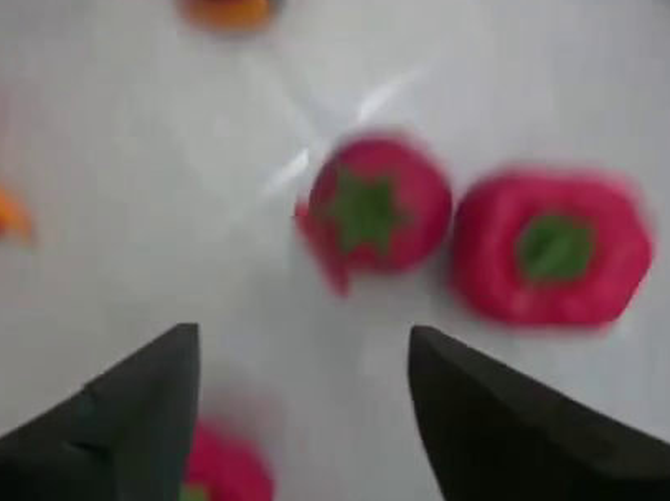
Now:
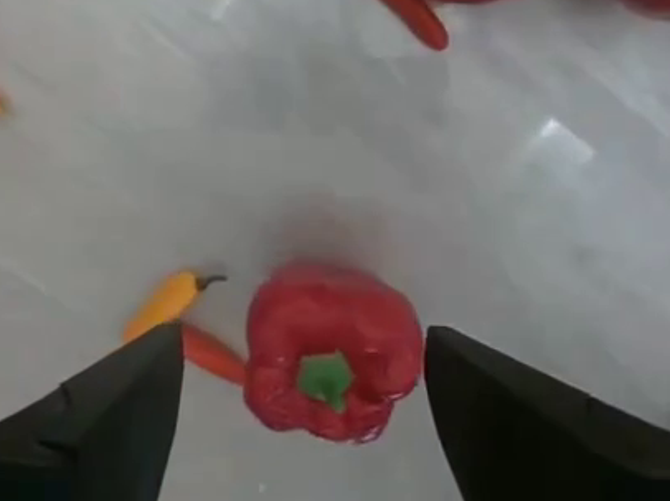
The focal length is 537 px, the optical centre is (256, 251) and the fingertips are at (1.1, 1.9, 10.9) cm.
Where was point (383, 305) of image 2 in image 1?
[247, 462]
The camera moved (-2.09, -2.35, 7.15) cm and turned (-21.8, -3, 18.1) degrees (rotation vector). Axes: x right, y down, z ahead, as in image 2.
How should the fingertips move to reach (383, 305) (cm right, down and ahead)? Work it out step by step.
In image 1: (247, 462)
Lens distortion: small
Corrected for the turn = (247, 462) rotated by (21.8, 3, -18.1) degrees = (305, 240)
Disparity in x = 305 - 383 = -78 px
Pixels from centre = 305 - 256 = 49 px
Depth = (focal length * move right - pixels from centre * move ahead) / disparity = (537 * (-2.09) - 49 * 7.15) / (-78) = (-1122.33 - 350.35) / (-78) = -1472.68 / (-78) = 18.9 cm
Right of the camera = (x - centre x) * depth / focal length = (383 - 256) * 18.9 / 537 = 4.5 cm
Down from the camera = (y - centre y) * depth / focal length = (305 - 251) * 18.9 / 537 = 1.9 cm
From the fingertips = (right, down, depth) - fingertips = (4.5, 1.9, 18.9) - (1.1, 1.9, 10.9) = (3.4, 0.0, 8.0) cm
Would the fingertips close on that exact spot? no
